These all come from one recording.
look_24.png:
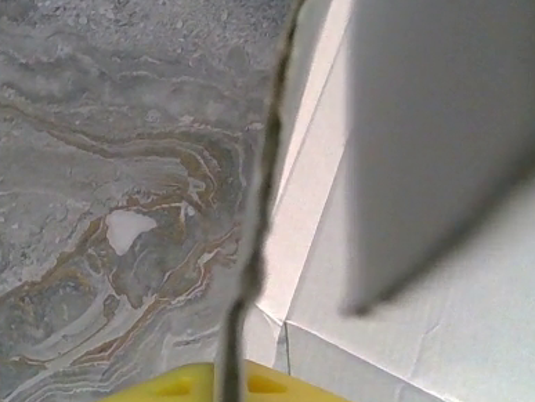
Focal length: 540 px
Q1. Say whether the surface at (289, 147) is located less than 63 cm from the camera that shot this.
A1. yes

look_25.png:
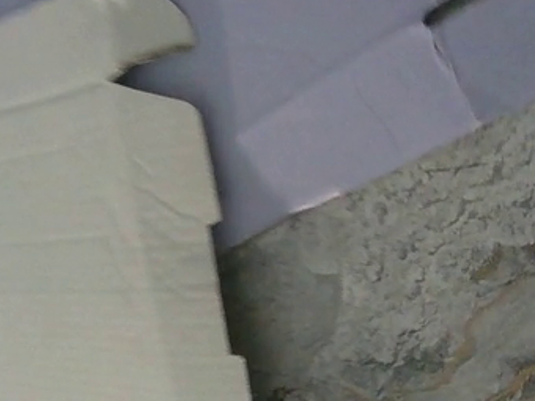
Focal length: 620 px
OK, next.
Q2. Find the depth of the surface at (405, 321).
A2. approximately 16.4 cm

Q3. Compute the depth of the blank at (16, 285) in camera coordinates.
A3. approximately 21.4 cm

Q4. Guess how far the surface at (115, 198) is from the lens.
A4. approximately 18.3 cm

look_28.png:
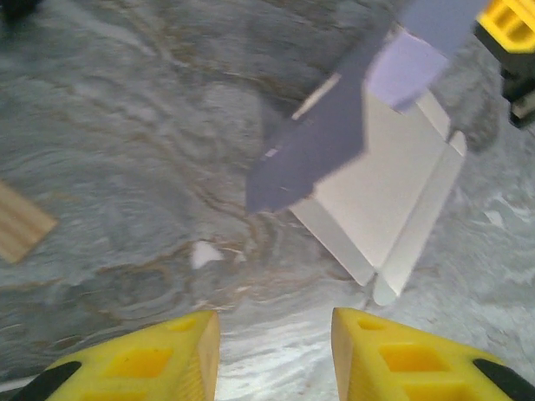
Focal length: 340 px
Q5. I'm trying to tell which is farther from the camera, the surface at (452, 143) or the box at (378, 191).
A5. the surface at (452, 143)

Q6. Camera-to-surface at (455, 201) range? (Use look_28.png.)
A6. approximately 37.9 cm

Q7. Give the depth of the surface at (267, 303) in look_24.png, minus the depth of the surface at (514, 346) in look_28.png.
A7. -14.1 cm

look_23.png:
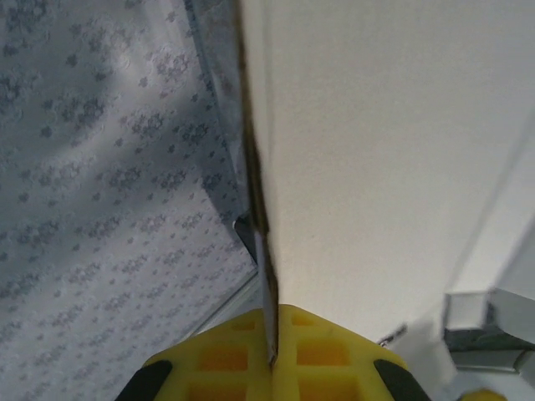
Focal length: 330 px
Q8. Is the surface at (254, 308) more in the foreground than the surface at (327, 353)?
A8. no

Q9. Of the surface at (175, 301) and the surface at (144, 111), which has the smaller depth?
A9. the surface at (144, 111)

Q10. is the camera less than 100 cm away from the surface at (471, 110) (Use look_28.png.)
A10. yes

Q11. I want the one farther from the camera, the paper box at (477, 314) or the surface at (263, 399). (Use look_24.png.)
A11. the paper box at (477, 314)

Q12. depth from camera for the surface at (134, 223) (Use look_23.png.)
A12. approximately 53.6 cm

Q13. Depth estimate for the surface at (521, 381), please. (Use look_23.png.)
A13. approximately 31.3 cm

